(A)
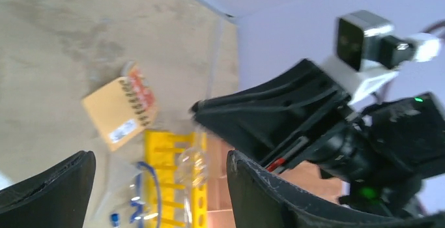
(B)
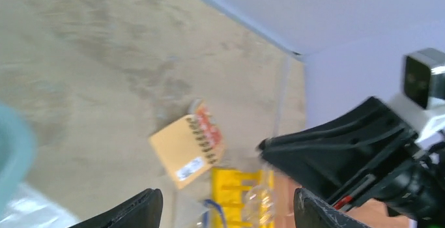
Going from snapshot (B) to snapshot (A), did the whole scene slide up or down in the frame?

Up

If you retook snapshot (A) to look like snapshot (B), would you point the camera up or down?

Up

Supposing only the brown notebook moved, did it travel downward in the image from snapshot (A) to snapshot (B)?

Yes

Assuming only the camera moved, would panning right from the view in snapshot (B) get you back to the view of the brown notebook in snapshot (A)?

Yes

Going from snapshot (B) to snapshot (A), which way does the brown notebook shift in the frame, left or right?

Left

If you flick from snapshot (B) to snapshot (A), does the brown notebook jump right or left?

Left

